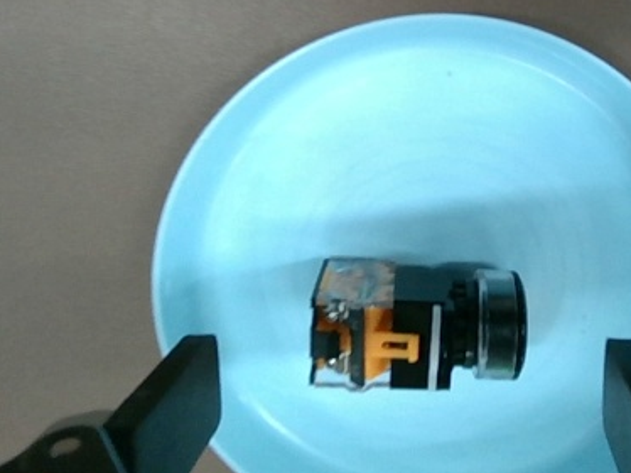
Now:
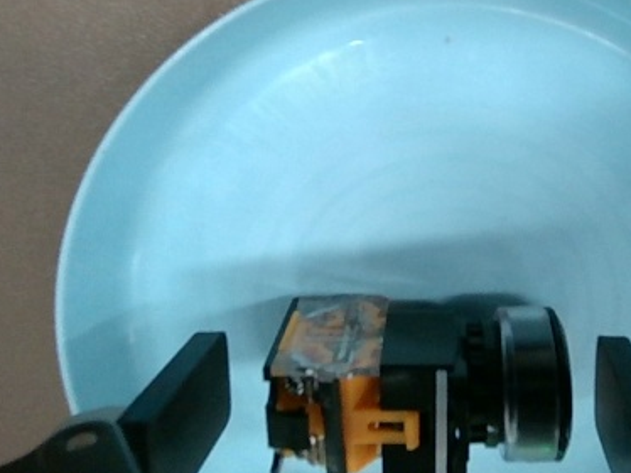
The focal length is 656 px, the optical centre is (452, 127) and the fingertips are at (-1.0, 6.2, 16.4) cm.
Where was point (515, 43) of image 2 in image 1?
[497, 78]
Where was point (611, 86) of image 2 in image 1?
[564, 113]
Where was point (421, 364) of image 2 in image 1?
[423, 300]
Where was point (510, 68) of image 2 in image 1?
[492, 96]
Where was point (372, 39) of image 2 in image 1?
[396, 71]
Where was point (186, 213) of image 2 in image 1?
[250, 192]
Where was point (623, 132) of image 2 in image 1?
[571, 146]
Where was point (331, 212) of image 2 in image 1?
[357, 195]
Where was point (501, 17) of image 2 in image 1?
[489, 60]
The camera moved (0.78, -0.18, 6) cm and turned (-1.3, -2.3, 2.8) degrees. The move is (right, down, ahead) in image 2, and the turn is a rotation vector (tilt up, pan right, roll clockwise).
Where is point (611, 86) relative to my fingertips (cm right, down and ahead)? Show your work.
Match in image 1: (564, 113)
Lens distortion: small
With the camera's turn undone = (564, 113) rotated by (1.3, 2.3, -2.8) degrees = (590, 92)
Disparity in x = 590 - 611 = -21 px
Pixels from centre = 590 - 452 = 138 px
Depth = (focal length * move right - pixels from centre * move ahead) / disparity = (656 * 0.78 - 138 * 6) / (-21) = (511.68 - 828) / (-21) = -316.32 / (-21) = 15.1 cm
Right of the camera = (x - centre x) * depth / focal length = (611 - 452) * 15.1 / 656 = 3.7 cm
Down from the camera = (y - centre y) * depth / focal length = (86 - 127) * 15.1 / 656 = -0.9 cm
From the fingertips = (right, down, depth) - fingertips = (3.7, -0.9, 15.1) - (-1.0, 6.2, 16.4) = (4.7, -7.1, -1.3) cm
Between the fingers? no
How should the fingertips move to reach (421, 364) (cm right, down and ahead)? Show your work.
Match in image 1: (423, 300)
Lens distortion: small
With the camera's turn undone = (423, 300) rotated by (1.3, 2.3, -2.8) degrees = (457, 285)
Disparity in y = 285 - 364 = -79 px
Pixels from centre = 285 - 127 = 158 px
Depth = (focal length * move down - pixels from centre * move ahead) / disparity = (656 * (-0.18) - 158 * 6) / (-79) = (-118.08 - 948) / (-79) = -1066.08 / (-79) = 13.5 cm
Right of the camera = (x - centre x) * depth / focal length = (421 - 452) * 13.5 / 656 = -0.6 cm
Down from the camera = (y - centre y) * depth / focal length = (364 - 127) * 13.5 / 656 = 4.9 cm
From the fingertips = (right, down, depth) - fingertips = (-0.6, 4.9, 13.5) - (-1.0, 6.2, 16.4) = (0.4, -1.3, -2.9) cm
Between the fingers? maybe
